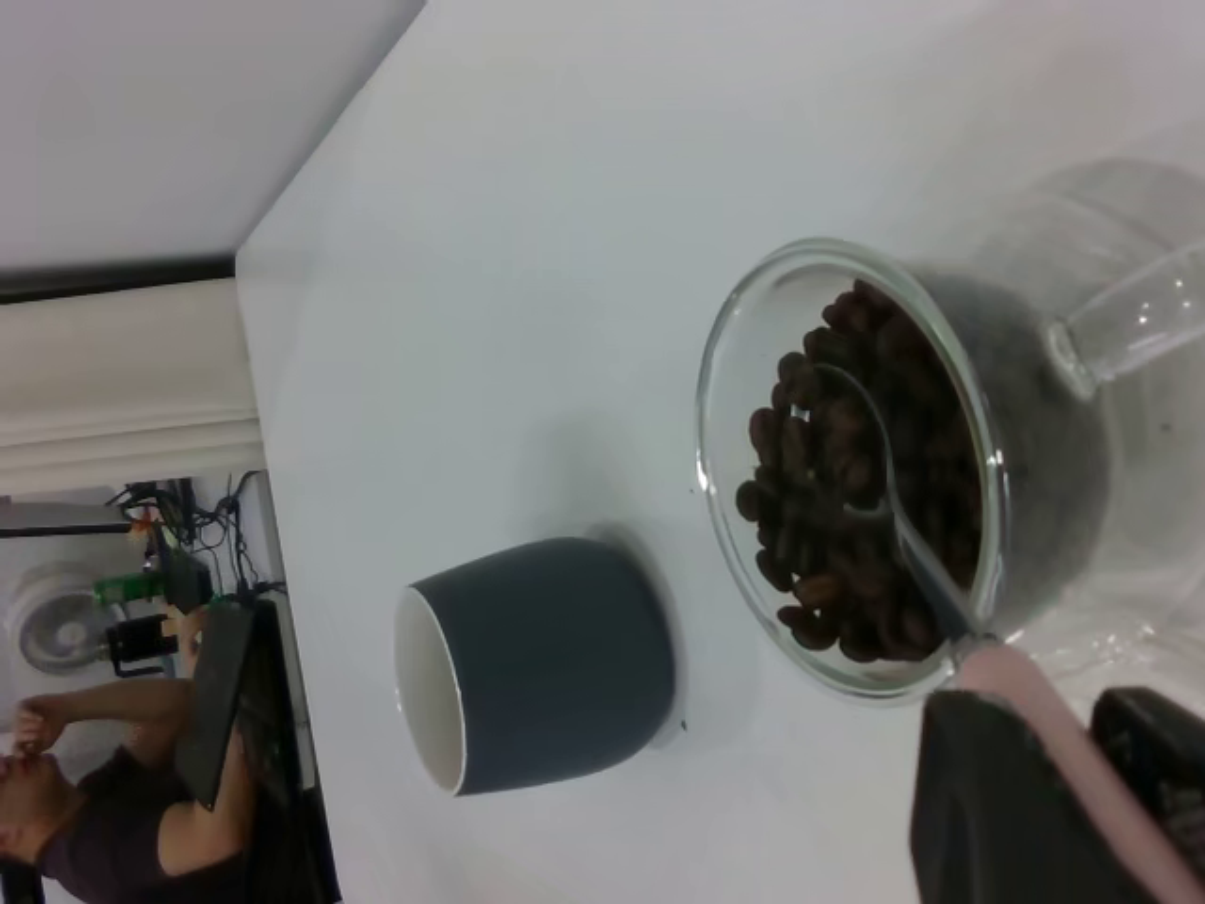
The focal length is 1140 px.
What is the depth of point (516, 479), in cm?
54.5
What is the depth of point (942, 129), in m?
0.282
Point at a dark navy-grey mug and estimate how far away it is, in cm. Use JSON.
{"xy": [533, 654], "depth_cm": 40.6}
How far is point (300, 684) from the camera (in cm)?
145.3
